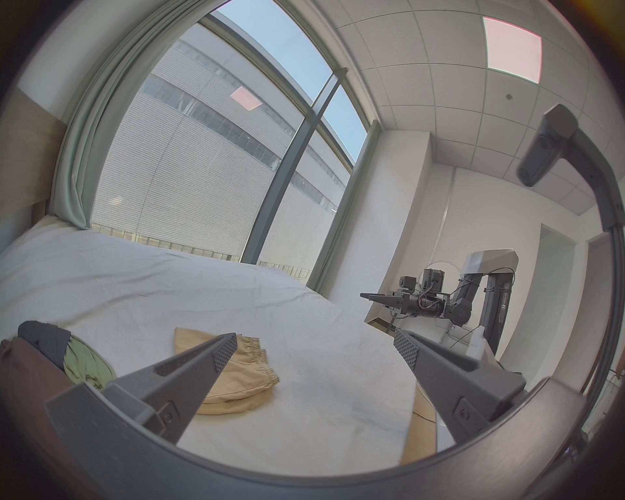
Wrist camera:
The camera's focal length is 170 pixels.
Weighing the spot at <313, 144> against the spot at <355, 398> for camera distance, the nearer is the spot at <355, 398>.
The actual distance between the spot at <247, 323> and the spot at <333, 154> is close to 2.12 metres.
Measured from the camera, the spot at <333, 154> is 1.98 metres away.
